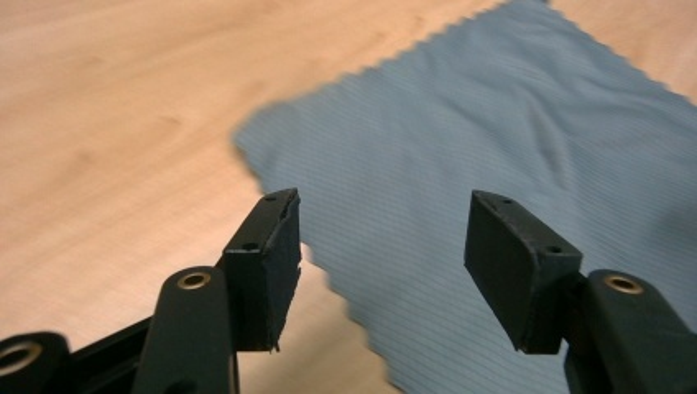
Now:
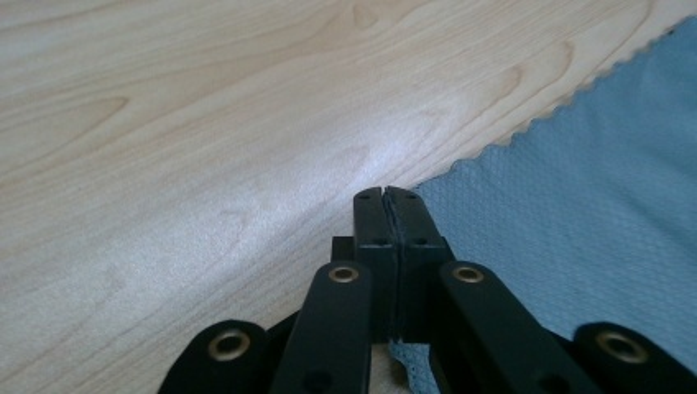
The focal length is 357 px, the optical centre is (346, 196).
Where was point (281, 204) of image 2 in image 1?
[198, 112]
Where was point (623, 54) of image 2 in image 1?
[456, 20]
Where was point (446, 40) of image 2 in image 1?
[326, 16]
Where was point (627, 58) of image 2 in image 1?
[459, 22]
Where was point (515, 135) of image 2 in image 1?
[368, 69]
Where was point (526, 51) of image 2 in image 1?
[385, 21]
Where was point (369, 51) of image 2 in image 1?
[268, 25]
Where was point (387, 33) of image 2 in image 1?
[283, 14]
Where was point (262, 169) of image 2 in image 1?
[185, 94]
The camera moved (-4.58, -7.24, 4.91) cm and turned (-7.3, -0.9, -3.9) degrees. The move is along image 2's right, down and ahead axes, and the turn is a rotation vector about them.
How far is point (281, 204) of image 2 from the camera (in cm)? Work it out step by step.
Same point in image 1: (198, 112)
Lens distortion: small
Corrected for the turn = (198, 112) rotated by (7.3, 0.9, 3.9) degrees = (206, 53)
Parallax in y = 53 - 204 = -151 px
Pixels from centre = 53 - 196 = -143 px
Depth = (focal length × move down - pixels from centre × move ahead) / parallax = (357 × (-7.24) - (-143) × 4.91) / (-151) = (-2584.68 - (-702.13)) / (-151) = -1882.55 / (-151) = 12.5 cm
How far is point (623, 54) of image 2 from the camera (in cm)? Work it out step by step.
Same point in image 1: (456, 20)
Lens distortion: small
Corrected for the turn = (456, 20) rotated by (7.3, 0.9, 3.9) degrees = (485, -33)
Parallax in x = 485 - 623 = -138 px
Pixels from centre = 485 - 346 = 139 px
Depth = (focal length × move right - pixels from centre × move ahead) / parallax = (357 × (-4.58) - 139 × 4.91) / (-138) = (-1635.06 - 682.49) / (-138) = -2317.55 / (-138) = 16.8 cm
